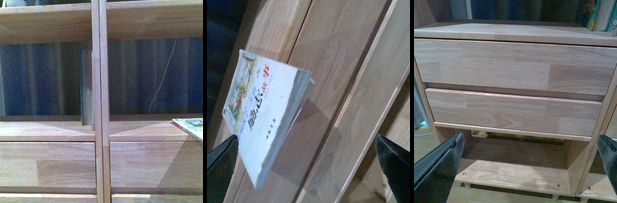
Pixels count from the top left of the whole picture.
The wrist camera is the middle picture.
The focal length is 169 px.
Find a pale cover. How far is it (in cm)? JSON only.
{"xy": [264, 122], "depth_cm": 19.3}
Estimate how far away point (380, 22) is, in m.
0.304
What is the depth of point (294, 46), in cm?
24.1
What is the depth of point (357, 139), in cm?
41.1
